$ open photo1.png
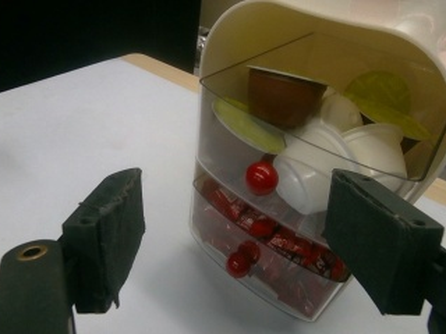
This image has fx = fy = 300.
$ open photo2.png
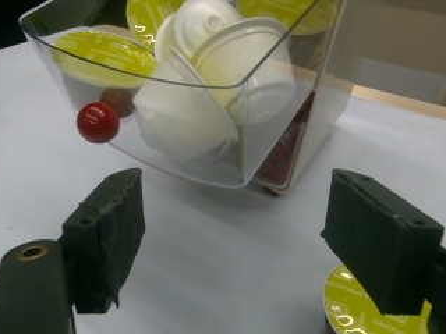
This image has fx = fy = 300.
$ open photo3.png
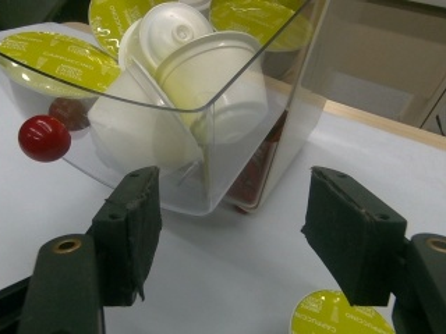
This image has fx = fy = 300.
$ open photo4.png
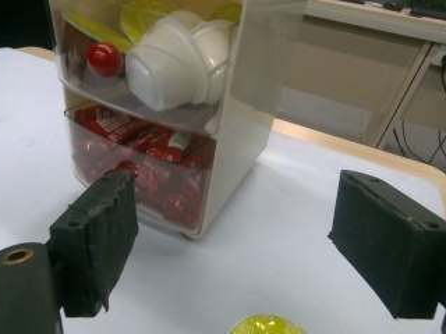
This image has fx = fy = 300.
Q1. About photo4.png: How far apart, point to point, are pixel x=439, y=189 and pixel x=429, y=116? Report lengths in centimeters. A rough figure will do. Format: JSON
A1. {"result_cm": 129}

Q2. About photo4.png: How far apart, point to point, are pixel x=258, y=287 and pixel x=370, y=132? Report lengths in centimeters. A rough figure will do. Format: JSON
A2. {"result_cm": 166}

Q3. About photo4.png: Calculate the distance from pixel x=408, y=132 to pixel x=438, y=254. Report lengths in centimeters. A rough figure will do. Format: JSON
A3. {"result_cm": 184}

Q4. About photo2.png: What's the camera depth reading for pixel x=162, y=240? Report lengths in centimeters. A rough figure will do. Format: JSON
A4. {"result_cm": 21}

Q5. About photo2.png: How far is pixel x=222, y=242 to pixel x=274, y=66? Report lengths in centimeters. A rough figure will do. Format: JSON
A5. {"result_cm": 13}

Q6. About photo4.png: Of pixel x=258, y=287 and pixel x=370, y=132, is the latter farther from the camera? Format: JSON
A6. {"result": true}

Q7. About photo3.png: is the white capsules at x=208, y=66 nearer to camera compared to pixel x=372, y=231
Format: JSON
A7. {"result": false}

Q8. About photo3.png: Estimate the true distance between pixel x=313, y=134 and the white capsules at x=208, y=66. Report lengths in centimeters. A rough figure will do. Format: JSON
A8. {"result_cm": 25}

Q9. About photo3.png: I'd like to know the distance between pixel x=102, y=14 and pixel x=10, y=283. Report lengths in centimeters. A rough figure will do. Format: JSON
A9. {"result_cm": 16}

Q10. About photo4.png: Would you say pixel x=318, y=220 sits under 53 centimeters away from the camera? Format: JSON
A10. {"result": true}

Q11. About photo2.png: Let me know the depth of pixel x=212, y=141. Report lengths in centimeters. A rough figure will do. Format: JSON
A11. {"result_cm": 13}

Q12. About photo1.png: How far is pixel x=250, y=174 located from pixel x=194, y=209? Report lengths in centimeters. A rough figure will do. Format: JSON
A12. {"result_cm": 10}

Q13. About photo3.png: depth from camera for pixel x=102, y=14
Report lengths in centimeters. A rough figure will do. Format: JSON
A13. {"result_cm": 16}

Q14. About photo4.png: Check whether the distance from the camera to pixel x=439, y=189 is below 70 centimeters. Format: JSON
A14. {"result": true}

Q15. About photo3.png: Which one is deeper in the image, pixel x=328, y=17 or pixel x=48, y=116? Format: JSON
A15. {"result": "pixel x=328, y=17"}

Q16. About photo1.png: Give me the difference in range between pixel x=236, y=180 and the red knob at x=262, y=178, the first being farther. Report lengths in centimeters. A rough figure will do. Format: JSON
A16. {"result_cm": 3}

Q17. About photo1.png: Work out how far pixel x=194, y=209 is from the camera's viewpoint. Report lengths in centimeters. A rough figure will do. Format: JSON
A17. {"result_cm": 24}

